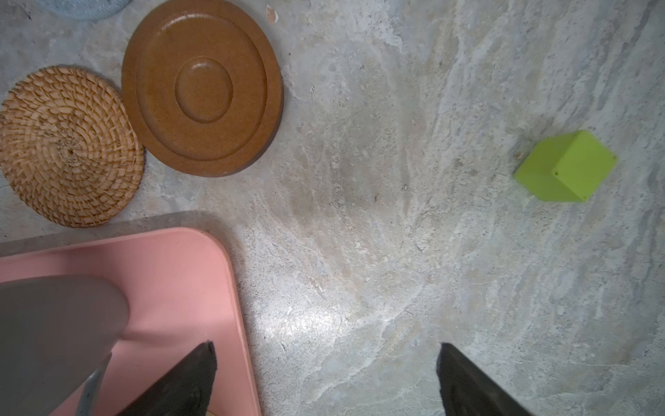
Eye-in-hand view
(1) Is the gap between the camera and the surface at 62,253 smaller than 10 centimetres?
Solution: No.
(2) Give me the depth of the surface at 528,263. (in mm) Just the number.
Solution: 179
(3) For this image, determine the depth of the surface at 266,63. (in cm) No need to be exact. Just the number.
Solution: 16
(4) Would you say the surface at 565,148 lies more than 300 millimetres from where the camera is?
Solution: No.
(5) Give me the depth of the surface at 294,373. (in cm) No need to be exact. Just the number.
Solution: 19
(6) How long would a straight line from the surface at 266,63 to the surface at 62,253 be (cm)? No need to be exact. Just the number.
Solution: 20
